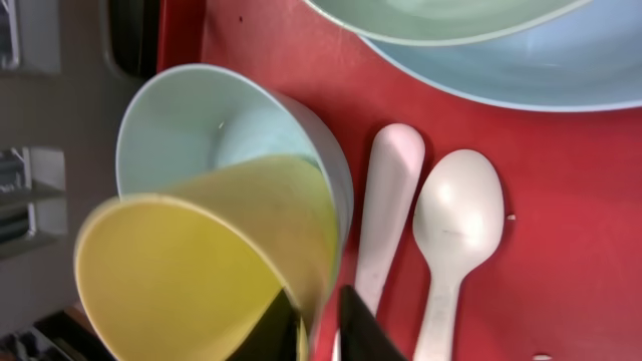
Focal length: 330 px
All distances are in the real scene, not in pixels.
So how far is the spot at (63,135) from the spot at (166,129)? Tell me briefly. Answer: Just about 57 mm.
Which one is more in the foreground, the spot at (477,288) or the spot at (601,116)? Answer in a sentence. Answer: The spot at (601,116) is nearer.
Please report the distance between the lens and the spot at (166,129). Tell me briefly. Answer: Roughly 157 mm from the viewpoint.
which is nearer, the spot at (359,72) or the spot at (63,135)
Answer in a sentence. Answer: The closer one is the spot at (359,72).
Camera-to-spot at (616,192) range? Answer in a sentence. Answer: I'd say 112 mm.
